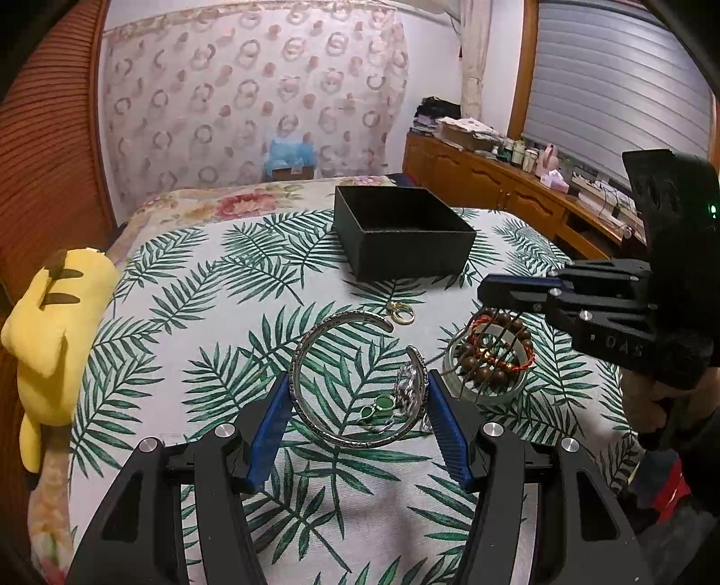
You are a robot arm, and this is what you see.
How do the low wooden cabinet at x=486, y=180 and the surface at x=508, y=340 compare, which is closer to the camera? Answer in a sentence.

The surface at x=508, y=340 is nearer.

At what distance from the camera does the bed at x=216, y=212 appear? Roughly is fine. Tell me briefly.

40 in from the camera.

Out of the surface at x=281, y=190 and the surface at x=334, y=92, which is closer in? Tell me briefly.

The surface at x=281, y=190.

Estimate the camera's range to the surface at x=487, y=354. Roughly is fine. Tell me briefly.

Approximately 8 in.

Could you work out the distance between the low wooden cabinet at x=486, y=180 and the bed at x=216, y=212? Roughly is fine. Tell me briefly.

Around 59 in, point to point.

